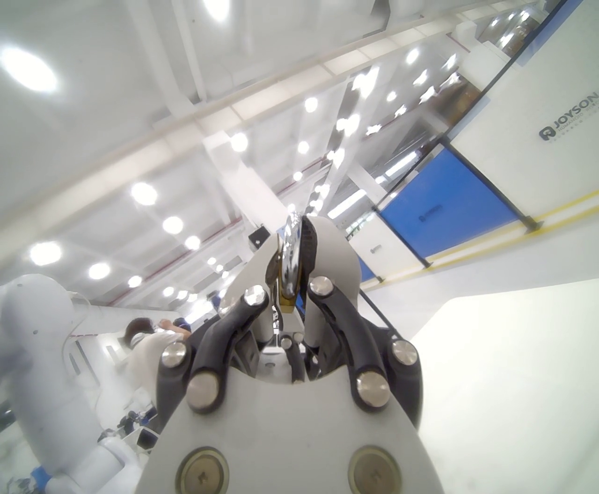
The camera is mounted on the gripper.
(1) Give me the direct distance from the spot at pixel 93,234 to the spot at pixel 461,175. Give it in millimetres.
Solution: Around 4379 mm.
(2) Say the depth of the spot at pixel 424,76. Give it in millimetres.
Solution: It's roughly 4246 mm from the lens.
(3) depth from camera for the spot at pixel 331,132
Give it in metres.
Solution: That's 4.199 m.
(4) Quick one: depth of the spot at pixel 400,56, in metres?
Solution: Around 3.300 m.
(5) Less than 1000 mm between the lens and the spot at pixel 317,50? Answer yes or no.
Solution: No.
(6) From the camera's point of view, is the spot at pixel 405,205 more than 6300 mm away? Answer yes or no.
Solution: No.
